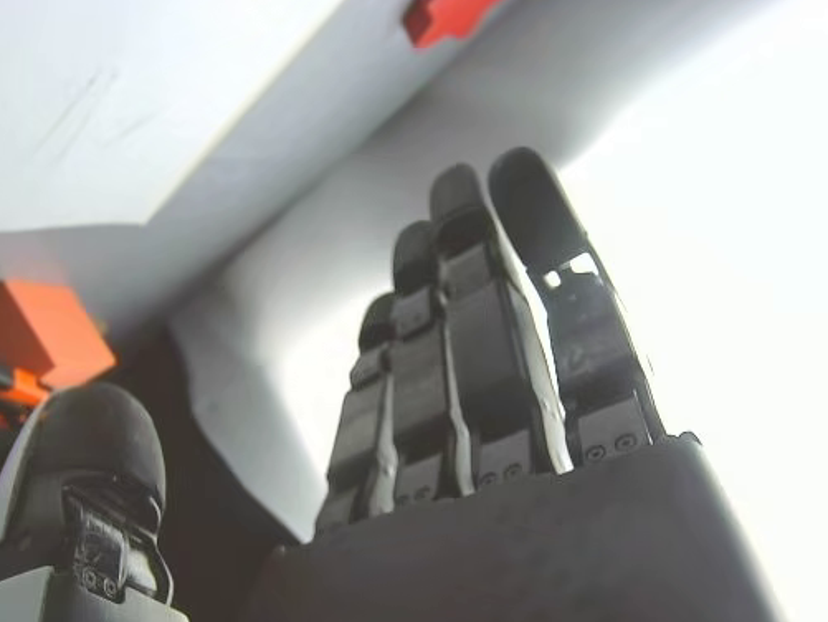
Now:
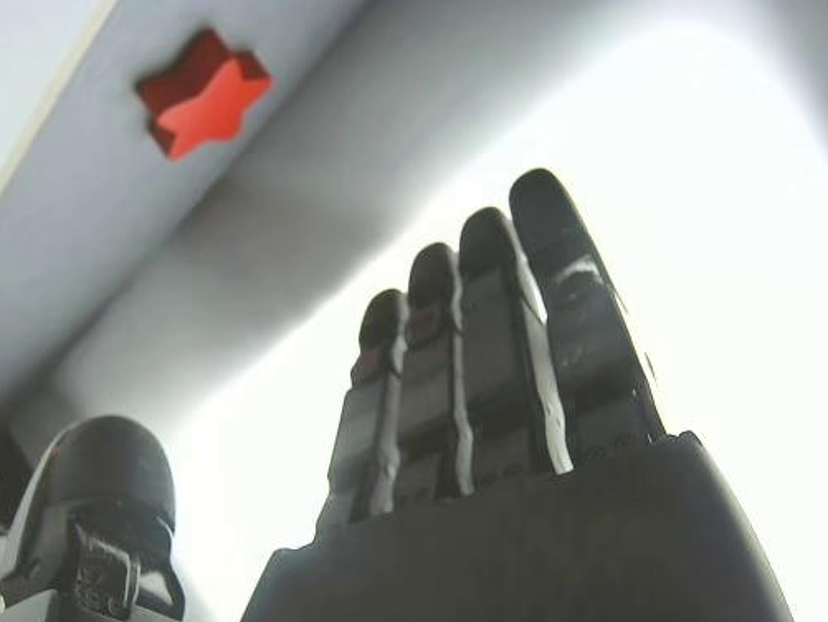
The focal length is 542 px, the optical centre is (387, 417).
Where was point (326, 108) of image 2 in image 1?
[541, 21]
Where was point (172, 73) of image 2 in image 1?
out of view
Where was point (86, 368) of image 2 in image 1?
[257, 266]
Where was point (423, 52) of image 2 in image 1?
out of view
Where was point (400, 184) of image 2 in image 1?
[601, 99]
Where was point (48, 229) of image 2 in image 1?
[296, 106]
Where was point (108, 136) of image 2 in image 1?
[376, 18]
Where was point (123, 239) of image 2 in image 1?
[332, 134]
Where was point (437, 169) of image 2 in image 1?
[642, 85]
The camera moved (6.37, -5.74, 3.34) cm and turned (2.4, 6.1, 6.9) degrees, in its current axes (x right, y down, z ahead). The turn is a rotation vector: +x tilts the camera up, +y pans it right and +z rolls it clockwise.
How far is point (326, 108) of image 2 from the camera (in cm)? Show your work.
Match in image 1: (541, 21)
Lens distortion: small
Corrected for the turn = (541, 21) rotated by (-2.4, -6.1, -6.9) degrees = (432, 51)
Parallax in x = 432 − 326 = 106 px
Pixels from centre = 432 − 387 = 45 px
Depth = (focal length × move right − pixels from centre × move ahead) / parallax = (542 × 6.37 − 45 × 3.34) / 106 = (3452.54 − 150.3) / 106 = 3302.24 / 106 = 31.2 cm
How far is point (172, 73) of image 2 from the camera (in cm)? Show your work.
Match in image 1: out of view, so can't triangulate
Depth ≈ 22.2 cm
